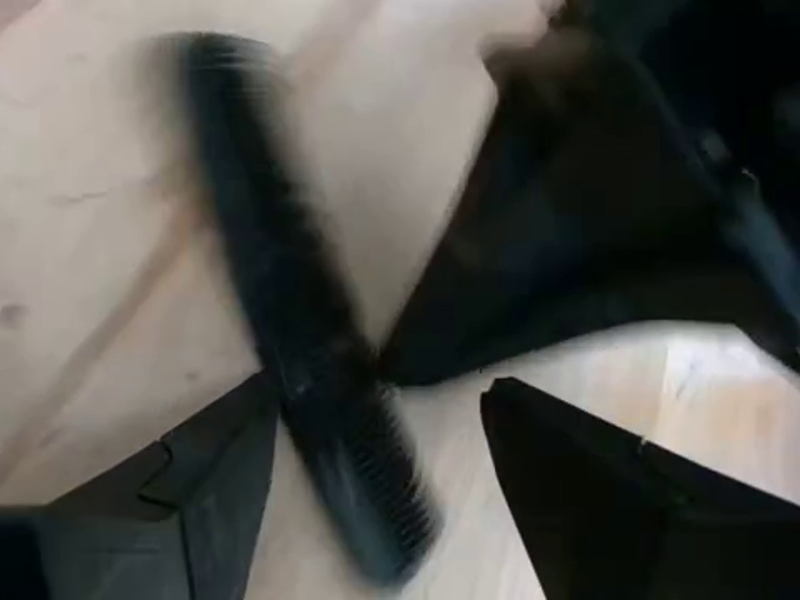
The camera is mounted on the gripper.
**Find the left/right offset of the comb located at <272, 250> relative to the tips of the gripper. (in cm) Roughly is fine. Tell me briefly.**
That's 2 cm left.

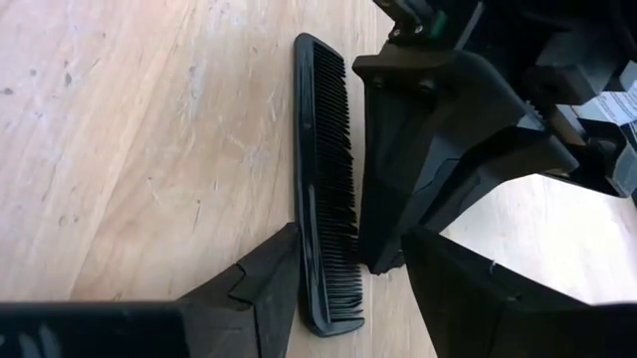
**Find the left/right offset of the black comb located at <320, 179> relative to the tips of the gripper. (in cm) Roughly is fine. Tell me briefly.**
That's 1 cm left.

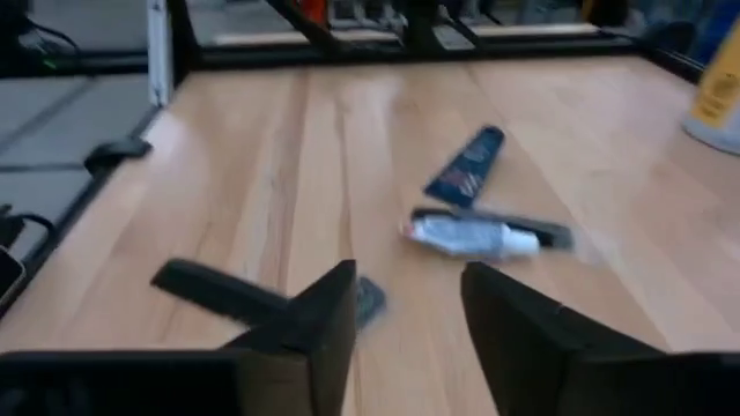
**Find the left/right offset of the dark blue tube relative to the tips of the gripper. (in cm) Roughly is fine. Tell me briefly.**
That's 8 cm right.

